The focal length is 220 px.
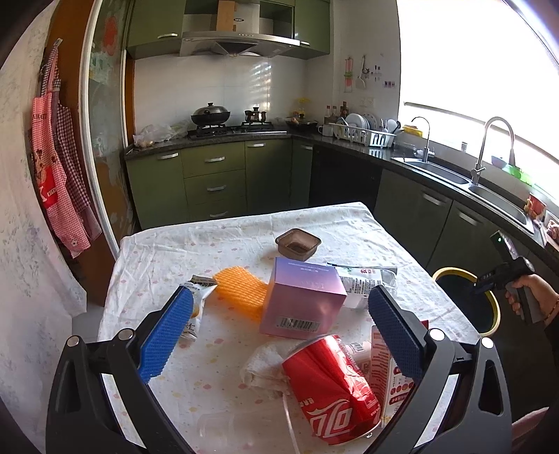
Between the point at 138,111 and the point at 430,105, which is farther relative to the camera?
the point at 138,111

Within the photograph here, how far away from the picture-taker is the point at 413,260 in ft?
1.272

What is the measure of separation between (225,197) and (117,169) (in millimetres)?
827

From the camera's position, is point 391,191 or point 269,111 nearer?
point 391,191

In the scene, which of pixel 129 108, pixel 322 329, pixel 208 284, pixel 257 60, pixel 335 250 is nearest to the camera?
pixel 322 329

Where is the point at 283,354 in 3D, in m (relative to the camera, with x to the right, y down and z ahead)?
(0.007, 0.142, 0.215)

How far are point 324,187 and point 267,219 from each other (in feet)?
3.332

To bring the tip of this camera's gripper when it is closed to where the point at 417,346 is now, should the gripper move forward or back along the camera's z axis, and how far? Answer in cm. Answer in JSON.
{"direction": "back", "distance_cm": 7.2}

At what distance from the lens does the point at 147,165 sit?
3.968 ft

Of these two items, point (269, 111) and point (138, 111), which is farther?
point (269, 111)

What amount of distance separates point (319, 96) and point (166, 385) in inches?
87.97

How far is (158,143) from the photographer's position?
1.343m

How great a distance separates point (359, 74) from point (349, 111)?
0.369 meters

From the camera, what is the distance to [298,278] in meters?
0.215

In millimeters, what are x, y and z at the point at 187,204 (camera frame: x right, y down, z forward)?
(-655, -189, 1469)

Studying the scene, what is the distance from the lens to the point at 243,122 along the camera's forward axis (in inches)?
70.76

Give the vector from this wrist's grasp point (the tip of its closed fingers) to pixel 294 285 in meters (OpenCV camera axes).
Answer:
(0.017, 0.018, 0.071)

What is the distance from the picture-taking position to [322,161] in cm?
134.4

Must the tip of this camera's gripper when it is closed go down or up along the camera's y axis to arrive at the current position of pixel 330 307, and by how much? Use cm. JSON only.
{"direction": "down", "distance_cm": 4.5}

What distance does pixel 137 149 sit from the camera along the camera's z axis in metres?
1.179

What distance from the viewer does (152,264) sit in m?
0.356

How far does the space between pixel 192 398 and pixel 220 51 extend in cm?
206.4

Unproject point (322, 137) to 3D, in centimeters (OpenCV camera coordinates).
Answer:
(33.1, -67.6, 145.2)

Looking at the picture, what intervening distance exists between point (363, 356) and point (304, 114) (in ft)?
6.941

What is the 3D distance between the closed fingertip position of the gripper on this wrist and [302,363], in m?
0.097

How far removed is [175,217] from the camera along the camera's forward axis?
57.96 inches

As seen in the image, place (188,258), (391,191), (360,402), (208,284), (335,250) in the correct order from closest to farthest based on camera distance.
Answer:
1. (360,402)
2. (208,284)
3. (188,258)
4. (335,250)
5. (391,191)
